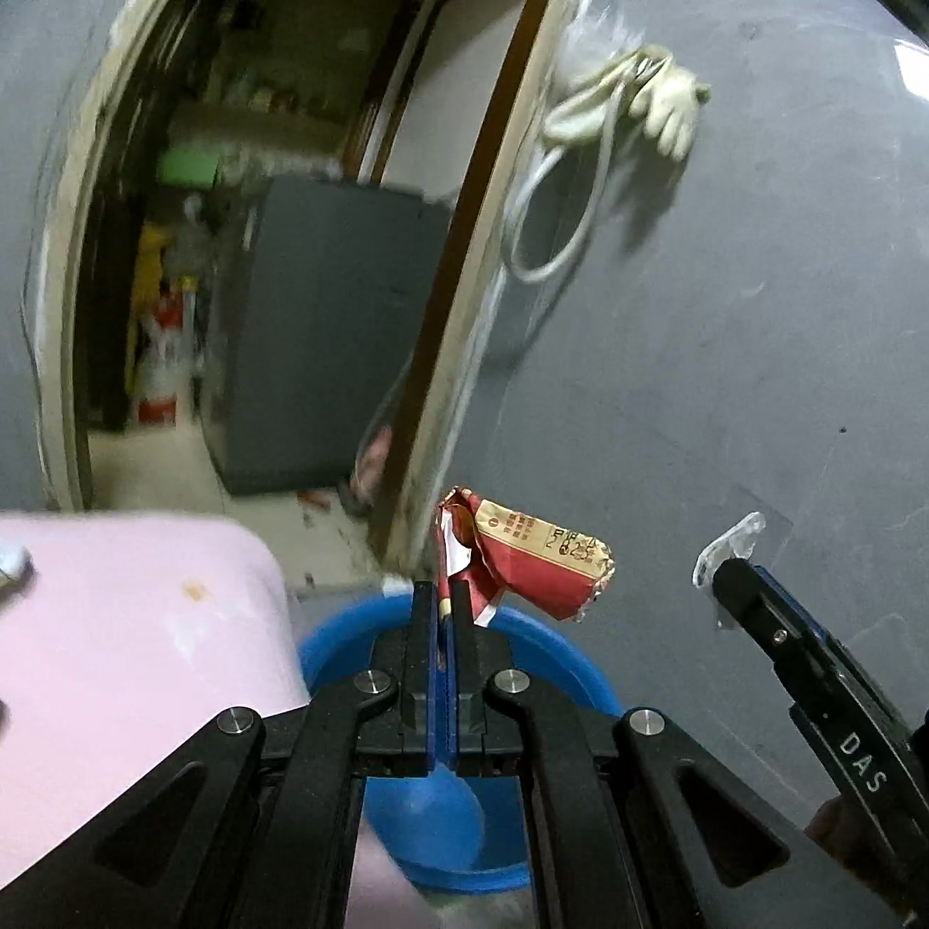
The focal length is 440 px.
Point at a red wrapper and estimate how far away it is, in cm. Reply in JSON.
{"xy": [494, 547], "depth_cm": 12.6}
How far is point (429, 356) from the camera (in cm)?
86.3
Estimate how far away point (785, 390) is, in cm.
43.2
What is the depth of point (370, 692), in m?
0.077
